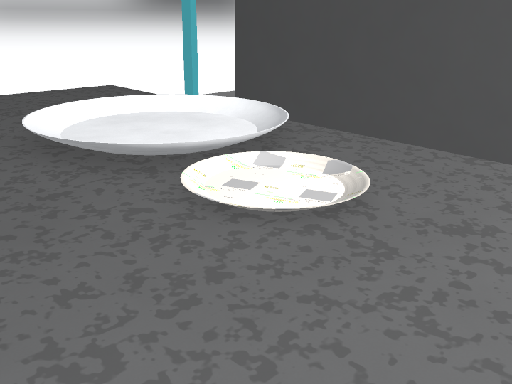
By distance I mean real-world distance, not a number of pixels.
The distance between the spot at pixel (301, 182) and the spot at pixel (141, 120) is 26.9cm.
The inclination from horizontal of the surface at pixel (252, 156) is 27°.
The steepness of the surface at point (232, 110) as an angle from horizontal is 24°.
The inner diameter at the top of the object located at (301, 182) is 13.4cm.
